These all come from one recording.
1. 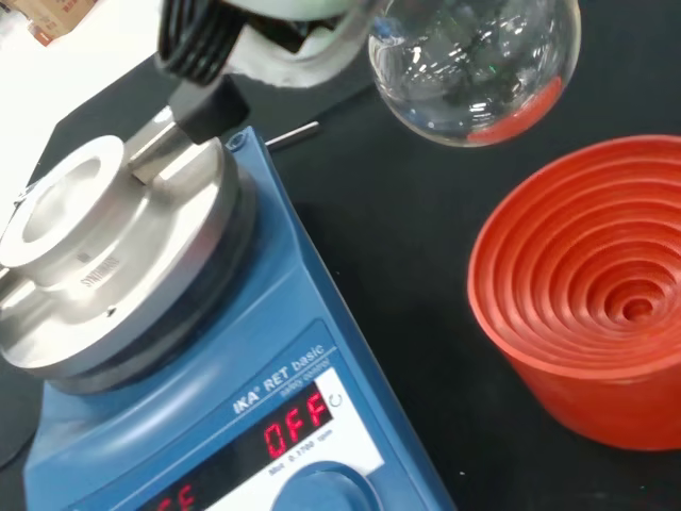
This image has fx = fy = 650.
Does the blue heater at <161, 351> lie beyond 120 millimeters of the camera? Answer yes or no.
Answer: Yes.
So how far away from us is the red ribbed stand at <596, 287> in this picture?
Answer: 236 millimeters.
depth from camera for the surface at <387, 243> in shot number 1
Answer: 344 millimeters.
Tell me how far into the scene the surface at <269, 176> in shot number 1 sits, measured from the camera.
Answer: 336 millimeters.
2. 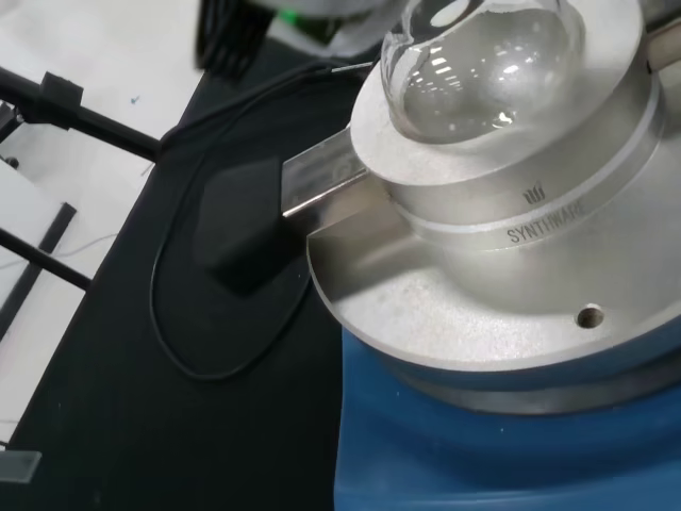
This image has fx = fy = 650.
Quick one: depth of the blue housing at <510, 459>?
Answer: 167 millimeters.
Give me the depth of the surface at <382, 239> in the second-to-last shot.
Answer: 347 millimeters.
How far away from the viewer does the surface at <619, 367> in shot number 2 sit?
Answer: 145 millimeters.
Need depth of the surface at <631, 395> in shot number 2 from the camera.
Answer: 156 millimeters.
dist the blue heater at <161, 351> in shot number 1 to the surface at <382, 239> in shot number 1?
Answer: 130 millimeters.
